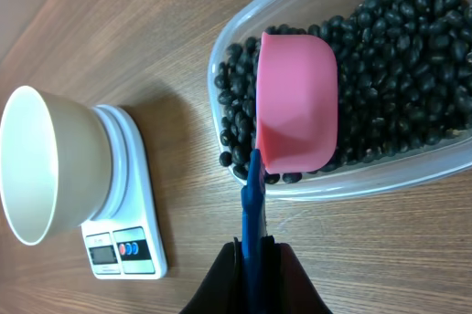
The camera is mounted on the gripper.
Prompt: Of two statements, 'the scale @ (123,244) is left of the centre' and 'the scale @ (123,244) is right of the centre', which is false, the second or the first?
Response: the second

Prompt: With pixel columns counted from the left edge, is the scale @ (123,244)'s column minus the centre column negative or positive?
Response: negative

